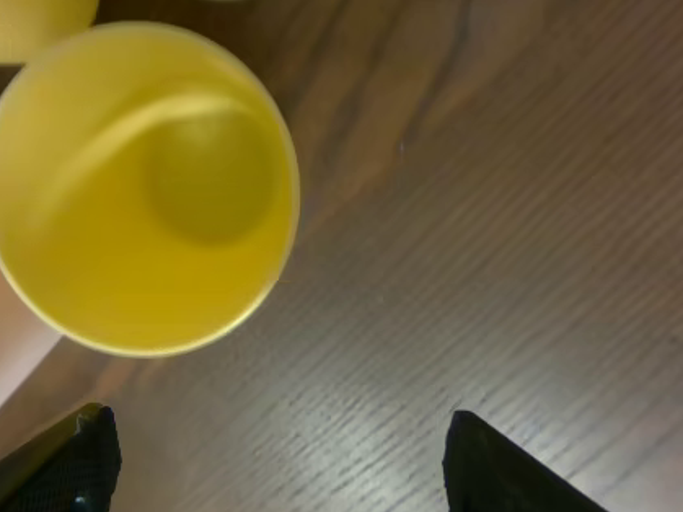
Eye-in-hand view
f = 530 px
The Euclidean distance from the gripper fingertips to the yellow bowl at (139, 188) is 12 cm.
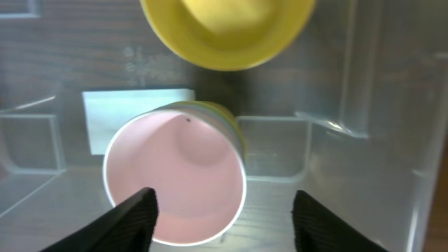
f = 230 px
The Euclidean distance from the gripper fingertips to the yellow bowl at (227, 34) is 16 cm.
